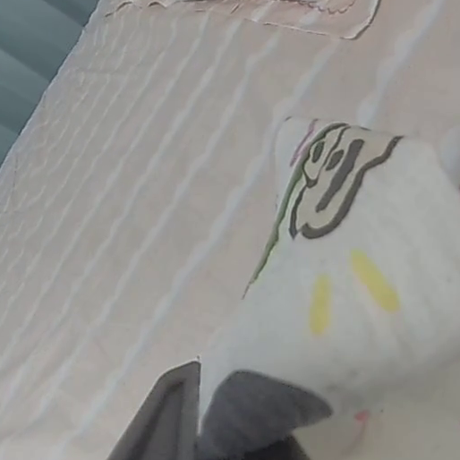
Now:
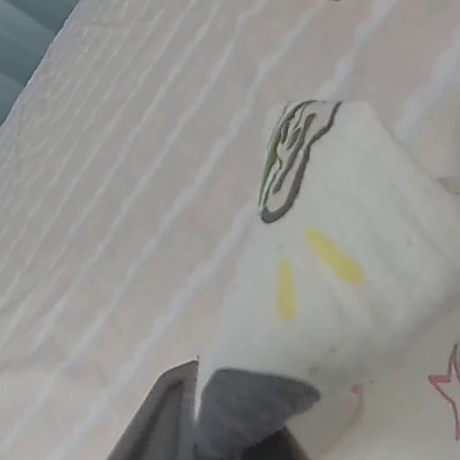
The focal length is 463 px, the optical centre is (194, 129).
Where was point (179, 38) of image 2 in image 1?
[183, 84]
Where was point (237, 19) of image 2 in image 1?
[245, 62]
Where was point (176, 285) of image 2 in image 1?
[195, 348]
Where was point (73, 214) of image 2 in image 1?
[76, 270]
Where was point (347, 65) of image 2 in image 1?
[371, 107]
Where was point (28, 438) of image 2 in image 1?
out of view
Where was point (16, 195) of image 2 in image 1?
[13, 249]
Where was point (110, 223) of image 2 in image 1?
[117, 280]
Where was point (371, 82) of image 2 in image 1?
[400, 124]
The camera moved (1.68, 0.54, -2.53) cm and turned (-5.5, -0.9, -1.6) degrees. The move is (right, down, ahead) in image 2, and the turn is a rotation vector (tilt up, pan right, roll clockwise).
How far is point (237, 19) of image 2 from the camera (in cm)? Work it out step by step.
Match in image 1: (245, 62)
Lens distortion: small
With the camera's turn undone = (245, 62) rotated by (5.5, 0.9, 1.6) degrees = (256, 17)
Disparity in x = 256 - 237 = 19 px
Pixels from centre = 256 - 194 = 62 px
Depth = (focal length * move right - pixels from centre * move ahead) / disparity = (463 * 1.68 - 62 * (-2.53)) / 19 = (777.84 - (-156.86)) / 19 = 934.7 / 19 = 49.2 cm
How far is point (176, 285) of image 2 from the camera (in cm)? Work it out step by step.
Match in image 1: (195, 348)
Lens distortion: too large to triangulate
Depth ~ 37.8 cm
